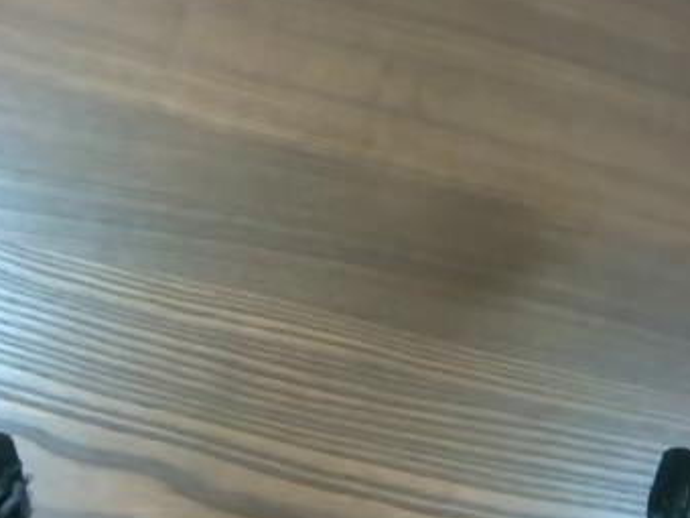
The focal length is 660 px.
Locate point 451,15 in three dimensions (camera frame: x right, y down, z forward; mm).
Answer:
(94, -215, 573)

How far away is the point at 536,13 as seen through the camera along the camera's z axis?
59.8cm

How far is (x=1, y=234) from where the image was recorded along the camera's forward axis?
428mm

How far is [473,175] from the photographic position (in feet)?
1.73

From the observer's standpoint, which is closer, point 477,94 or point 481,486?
point 481,486

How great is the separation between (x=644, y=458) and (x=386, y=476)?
0.658 ft

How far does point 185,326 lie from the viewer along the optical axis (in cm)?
43.9

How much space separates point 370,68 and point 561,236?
0.678ft

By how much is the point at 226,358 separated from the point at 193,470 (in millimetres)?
72

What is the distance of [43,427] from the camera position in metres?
0.40

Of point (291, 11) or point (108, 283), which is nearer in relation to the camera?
point (108, 283)

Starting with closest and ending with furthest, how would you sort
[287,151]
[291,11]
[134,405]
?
[134,405] → [287,151] → [291,11]

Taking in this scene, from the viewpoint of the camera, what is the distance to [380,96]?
0.53m

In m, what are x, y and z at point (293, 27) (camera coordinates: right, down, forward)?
(-0.042, -0.188, 0.530)

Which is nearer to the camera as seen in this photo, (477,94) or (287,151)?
(287,151)

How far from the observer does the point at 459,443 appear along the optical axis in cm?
46.0

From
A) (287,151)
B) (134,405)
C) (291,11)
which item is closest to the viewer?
(134,405)

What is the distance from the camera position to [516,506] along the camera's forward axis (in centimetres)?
45.6

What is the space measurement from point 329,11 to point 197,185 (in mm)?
194

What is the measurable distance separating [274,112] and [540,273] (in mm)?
241

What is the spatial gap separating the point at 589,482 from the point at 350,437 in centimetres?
17.9

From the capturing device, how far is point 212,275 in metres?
0.45

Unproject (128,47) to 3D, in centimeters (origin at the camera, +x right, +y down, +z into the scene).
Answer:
(-16.3, -15.9, 49.0)
